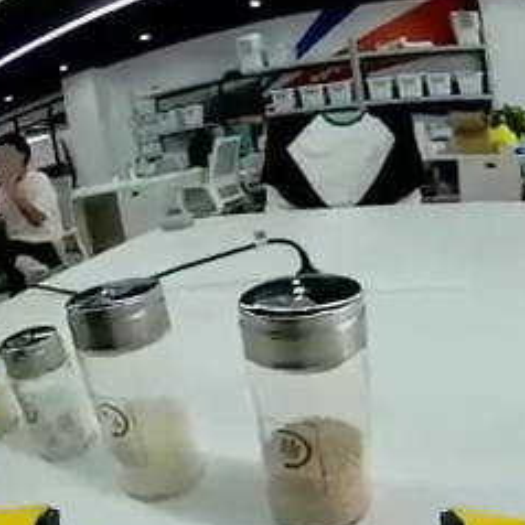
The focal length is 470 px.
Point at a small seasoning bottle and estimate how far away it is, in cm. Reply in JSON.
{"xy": [301, 323], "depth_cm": 17.4}
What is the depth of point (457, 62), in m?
3.945
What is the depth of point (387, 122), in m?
1.216
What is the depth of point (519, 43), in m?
3.577
